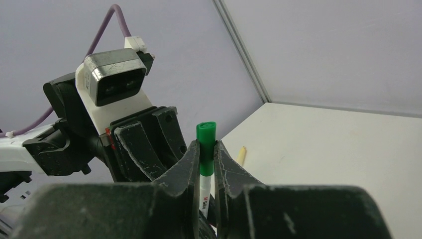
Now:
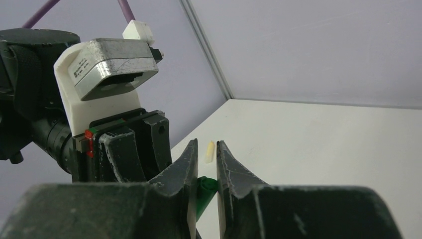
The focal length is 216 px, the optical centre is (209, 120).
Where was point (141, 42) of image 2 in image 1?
moved
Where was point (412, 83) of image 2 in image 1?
out of view
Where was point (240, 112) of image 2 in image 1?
[275, 117]
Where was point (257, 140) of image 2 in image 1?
[288, 149]
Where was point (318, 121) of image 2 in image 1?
[357, 132]
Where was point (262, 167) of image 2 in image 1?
[290, 178]
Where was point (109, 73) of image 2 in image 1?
moved
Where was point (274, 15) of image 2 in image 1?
[310, 18]
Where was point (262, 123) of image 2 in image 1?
[296, 130]
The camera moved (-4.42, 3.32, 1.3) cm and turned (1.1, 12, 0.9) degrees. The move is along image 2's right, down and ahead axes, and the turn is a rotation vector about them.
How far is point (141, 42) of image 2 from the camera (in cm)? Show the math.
Same point in image 1: it moved, so can't triangulate
Estimated depth ≈ 14.3 cm
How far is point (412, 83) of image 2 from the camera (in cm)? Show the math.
Same point in image 1: out of view, so can't triangulate
Estimated depth ≈ 49.2 cm
